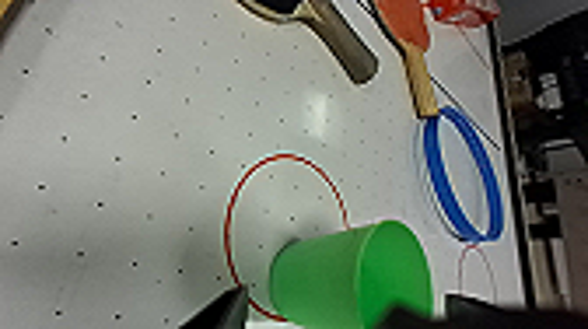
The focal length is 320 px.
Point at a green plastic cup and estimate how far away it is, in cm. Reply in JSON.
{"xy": [351, 274], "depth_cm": 15.8}
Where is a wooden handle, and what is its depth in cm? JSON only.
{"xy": [418, 75], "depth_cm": 41.6}
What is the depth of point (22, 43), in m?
0.16
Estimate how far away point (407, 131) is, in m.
0.40
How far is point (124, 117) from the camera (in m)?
0.18
